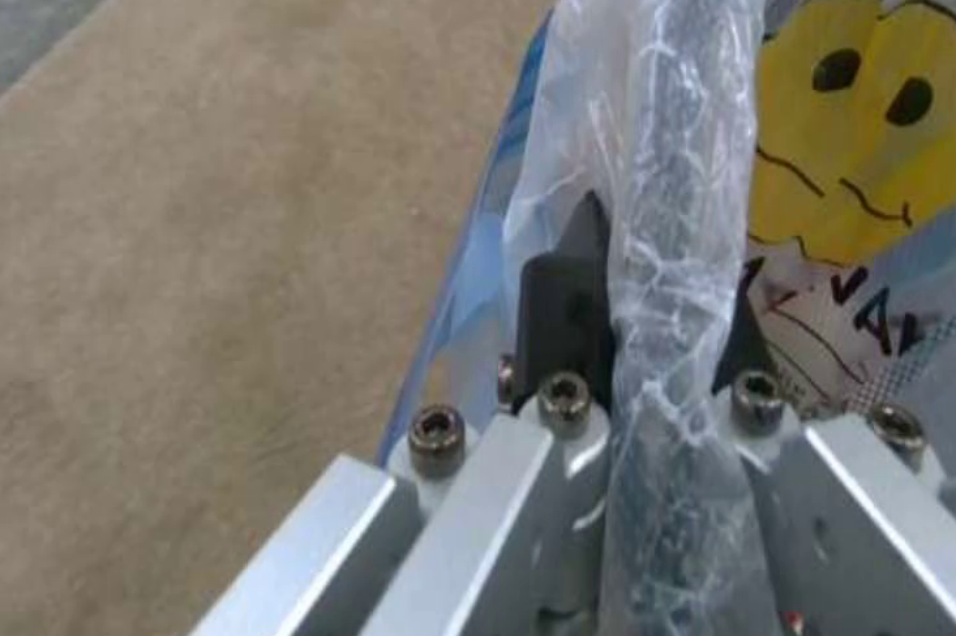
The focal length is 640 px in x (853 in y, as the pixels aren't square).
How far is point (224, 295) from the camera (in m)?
0.47
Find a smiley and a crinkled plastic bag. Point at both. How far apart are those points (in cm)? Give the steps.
Smiley: pixel (884, 117), depth ≈ 19.0 cm
Crinkled plastic bag: pixel (862, 55), depth ≈ 17.8 cm
Gap in the image plane ≈ 1.7 cm
Depth gap = 19.0 - 17.8 = 1.2 cm
Straight-line distance = √(gap in the image plane² + depth gap²) = √(1.7² + 1.2²) = 2.1 cm
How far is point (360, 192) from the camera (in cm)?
53.6
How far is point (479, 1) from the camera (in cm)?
67.4
